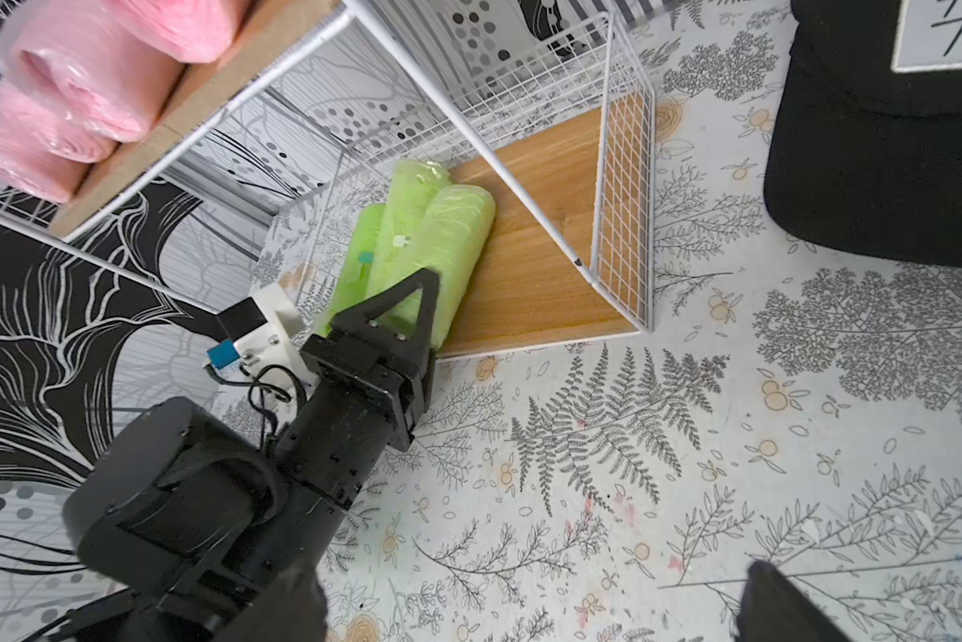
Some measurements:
If objects in the photo were listed from top to bottom, which of the green roll @ (353, 278) or the pale pink roll @ (72, 57) would come earlier? Answer: the pale pink roll
Does the pale pink roll @ (72, 57) appear somewhere other than right of the photo's centre? Answer: yes
If the image were flipped horizontally, which would be further left, the green roll @ (353, 278) or the pale pink roll @ (72, 57)? Answer: the green roll
Considering only the green roll @ (353, 278) and the pale pink roll @ (72, 57), is the green roll @ (353, 278) in the foreground or the background? Answer: the background
In pixel coordinates where y counts downward from the top row, which of the green roll @ (353, 278) or the pale pink roll @ (72, 57) has the smaller y value? Answer: the pale pink roll
